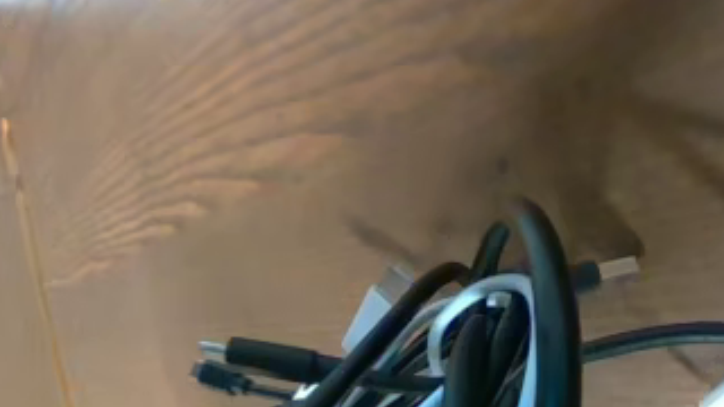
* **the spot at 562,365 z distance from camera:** 3.4in
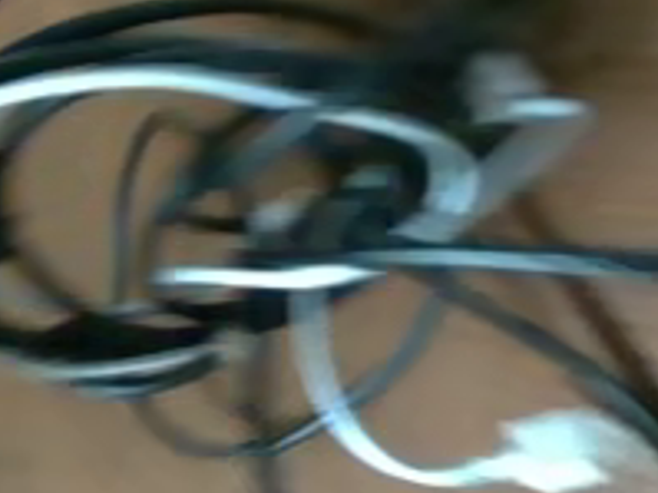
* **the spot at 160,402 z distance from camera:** 14.4in
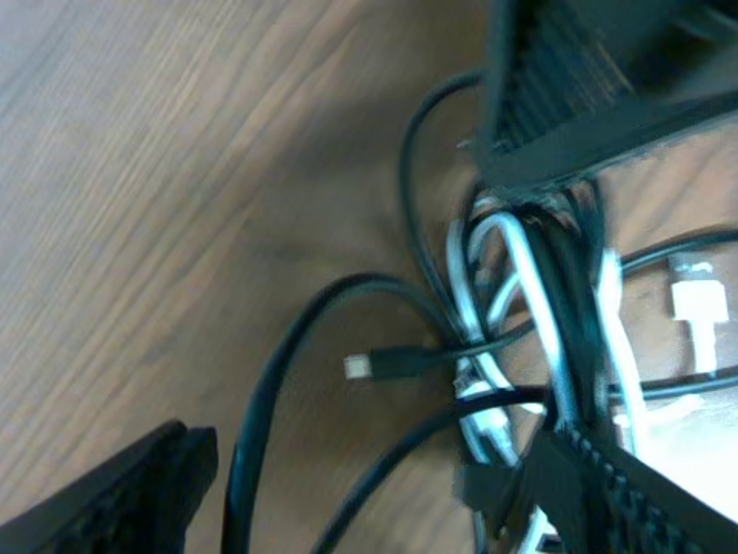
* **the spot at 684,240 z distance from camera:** 7.5in
